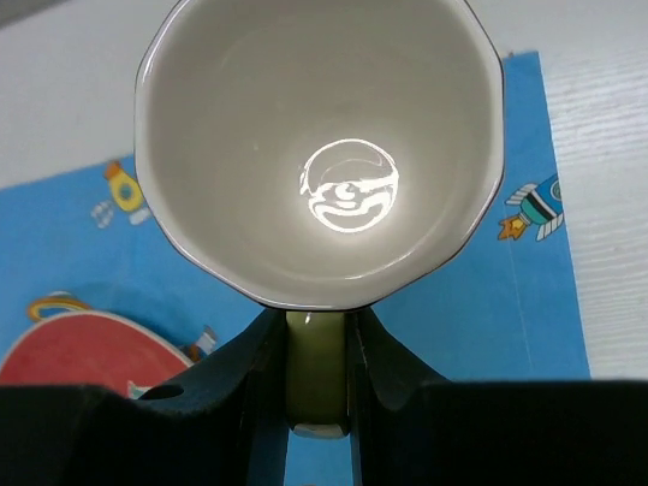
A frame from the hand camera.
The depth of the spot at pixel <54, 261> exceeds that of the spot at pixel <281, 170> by 227 mm.
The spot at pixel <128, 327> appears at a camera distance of 300 mm.
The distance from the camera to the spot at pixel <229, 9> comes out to 106 mm.
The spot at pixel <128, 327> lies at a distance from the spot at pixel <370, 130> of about 240 mm.
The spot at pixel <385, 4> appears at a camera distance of 105 mm.
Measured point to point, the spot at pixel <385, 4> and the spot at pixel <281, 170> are 45 mm apart.
